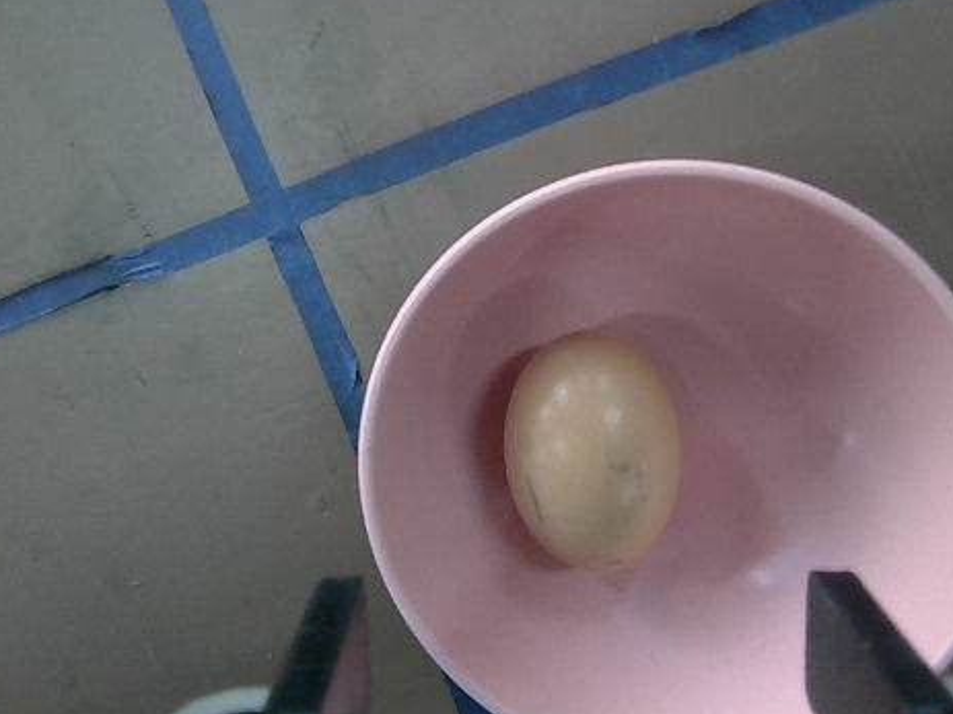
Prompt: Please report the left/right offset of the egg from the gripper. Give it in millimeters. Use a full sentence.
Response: Lining my fingers up with the egg takes a sideways move of 7 millimetres to the right.

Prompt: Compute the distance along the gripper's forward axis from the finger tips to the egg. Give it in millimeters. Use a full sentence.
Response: Along the gripper's pointing direction, the egg lies ahead of the fingertips by 61 millimetres.

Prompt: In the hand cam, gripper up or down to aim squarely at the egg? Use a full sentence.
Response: Judging by the wrist camera, the tool tip reaches alignment with the egg by moving up.

